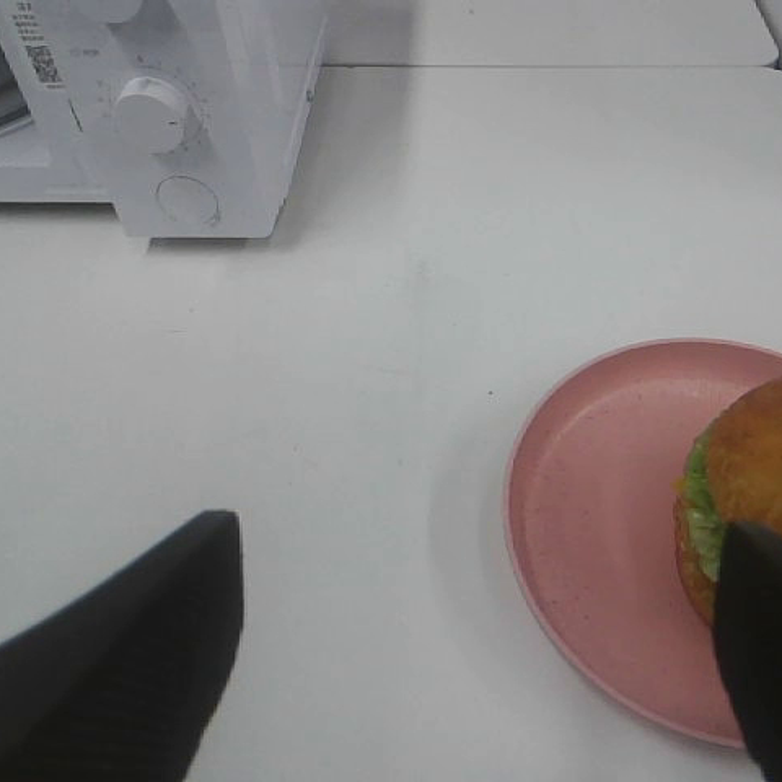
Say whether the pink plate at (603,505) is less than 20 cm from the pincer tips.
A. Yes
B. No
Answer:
B
